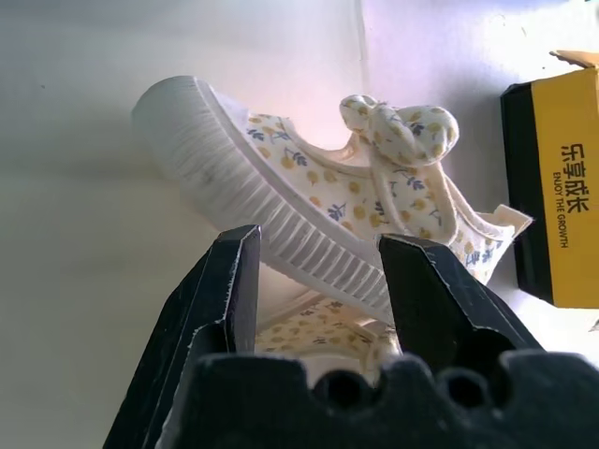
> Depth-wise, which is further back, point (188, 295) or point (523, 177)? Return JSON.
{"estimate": "point (523, 177)"}
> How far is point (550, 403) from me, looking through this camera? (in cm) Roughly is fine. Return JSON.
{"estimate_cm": 5}
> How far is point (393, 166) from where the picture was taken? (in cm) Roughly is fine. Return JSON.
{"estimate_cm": 14}
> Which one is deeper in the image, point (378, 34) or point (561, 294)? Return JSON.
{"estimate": "point (561, 294)"}
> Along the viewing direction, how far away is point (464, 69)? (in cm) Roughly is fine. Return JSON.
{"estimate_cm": 31}
